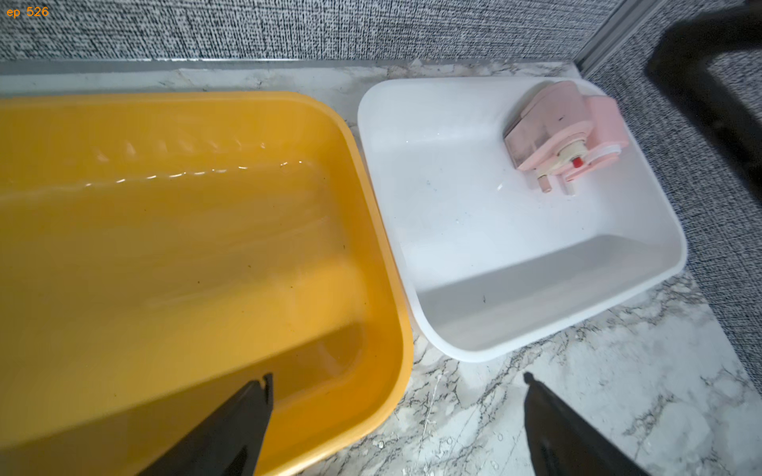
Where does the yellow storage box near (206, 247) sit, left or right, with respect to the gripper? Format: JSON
{"value": "left"}
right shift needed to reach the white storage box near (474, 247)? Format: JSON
{"value": true}
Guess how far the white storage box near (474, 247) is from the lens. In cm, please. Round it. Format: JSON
{"value_cm": 30}
